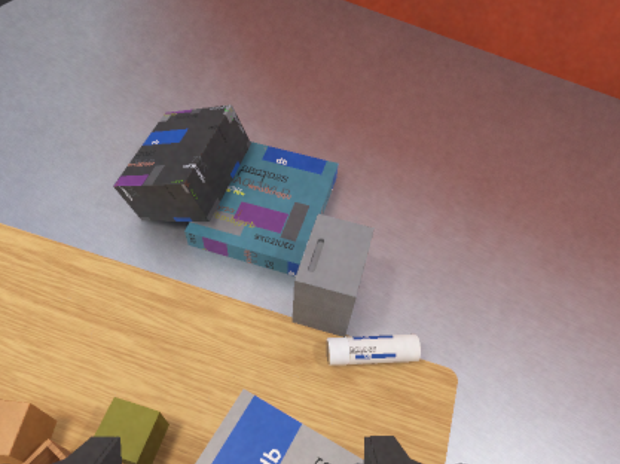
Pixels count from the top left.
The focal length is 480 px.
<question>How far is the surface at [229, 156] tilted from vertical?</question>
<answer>approx. 22 deg</answer>
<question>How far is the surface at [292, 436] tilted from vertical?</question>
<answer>approx. 90 deg</answer>
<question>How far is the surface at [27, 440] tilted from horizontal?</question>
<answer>approx. 90 deg</answer>
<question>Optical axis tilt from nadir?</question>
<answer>approx. 37 deg</answer>
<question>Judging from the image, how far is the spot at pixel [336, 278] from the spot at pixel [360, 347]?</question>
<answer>approx. 6 cm</answer>
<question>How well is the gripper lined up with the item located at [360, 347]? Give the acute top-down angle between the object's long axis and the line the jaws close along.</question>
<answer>approx. 3 deg</answer>
